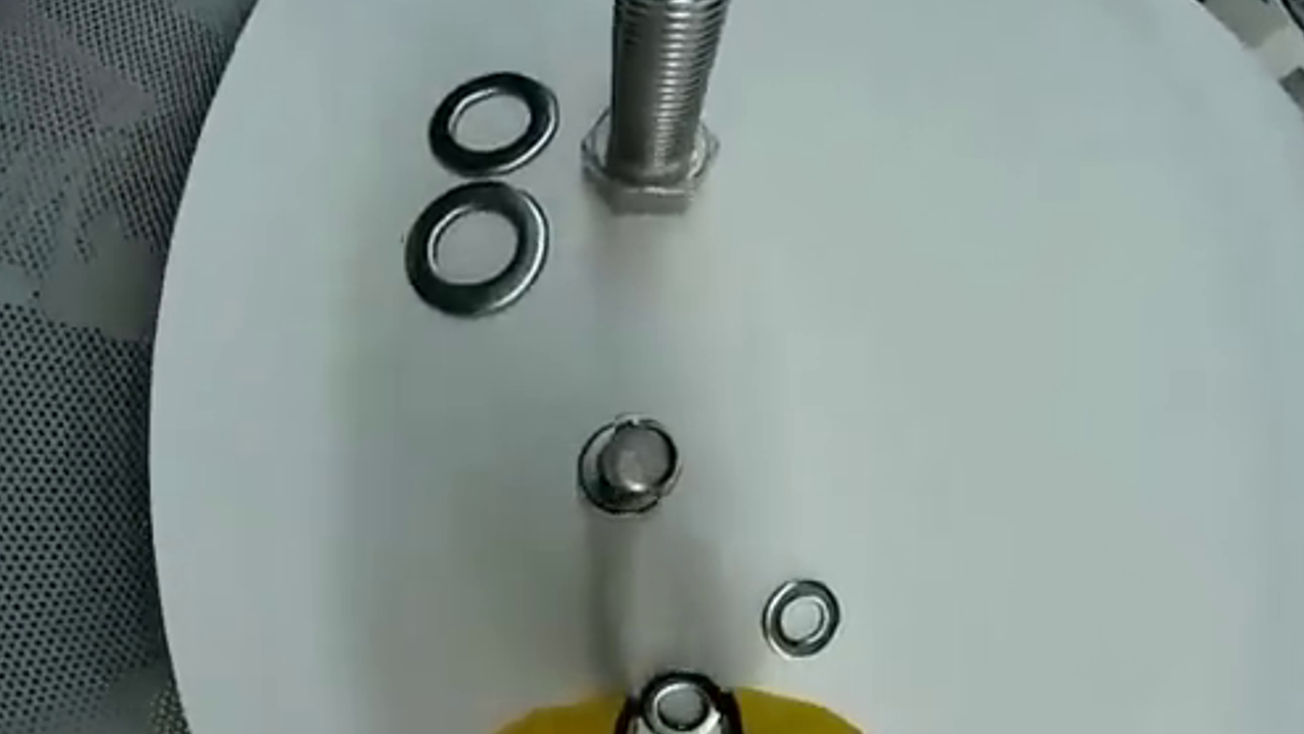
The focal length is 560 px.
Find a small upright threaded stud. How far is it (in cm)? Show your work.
Position in the image: (626, 460)
Endpoints: (591, 504), (664, 431)
Size in pixels = √((664 - 591)² + (504 - 431)²) = 103 px
Actual size ≈ 2.3 cm
Distance from the camera = focal length × actual size / size in pixels = 560 × 2.3 / 103 = 12.5 cm
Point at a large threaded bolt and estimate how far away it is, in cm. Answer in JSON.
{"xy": [663, 69], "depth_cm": 8.1}
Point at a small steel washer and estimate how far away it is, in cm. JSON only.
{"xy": [679, 708], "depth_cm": 12.4}
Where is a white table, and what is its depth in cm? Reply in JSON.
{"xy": [1012, 297], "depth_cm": 13.7}
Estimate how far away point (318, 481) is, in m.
0.12
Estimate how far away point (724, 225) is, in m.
0.13
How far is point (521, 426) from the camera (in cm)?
12.5
